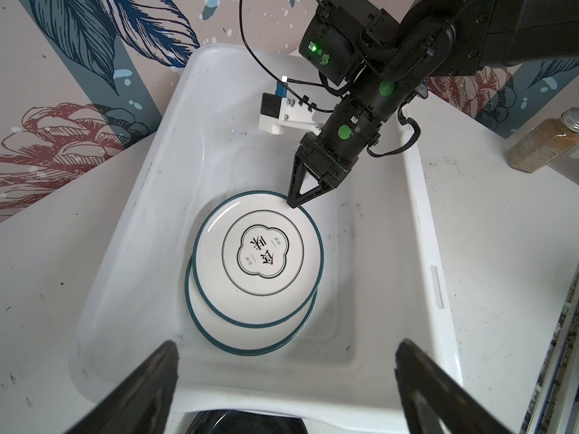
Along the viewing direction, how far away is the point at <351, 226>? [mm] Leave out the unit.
415
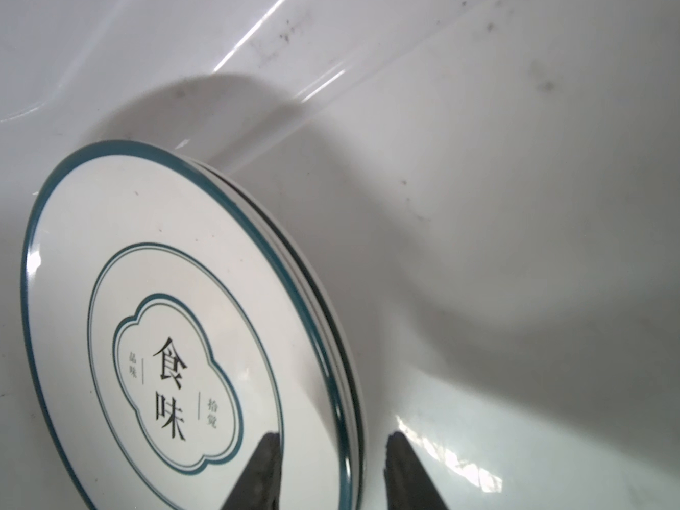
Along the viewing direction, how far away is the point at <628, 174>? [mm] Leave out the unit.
79
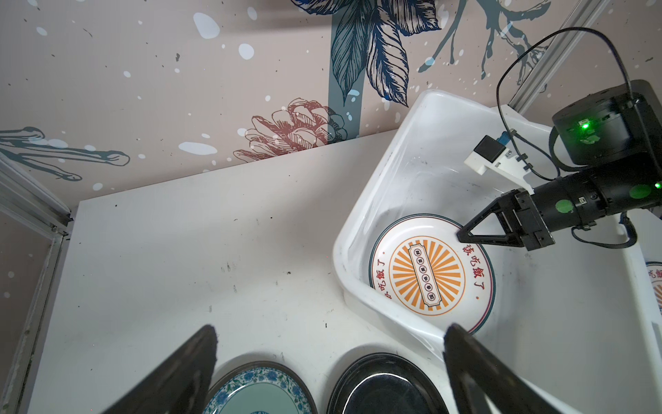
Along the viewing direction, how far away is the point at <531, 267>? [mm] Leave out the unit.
397
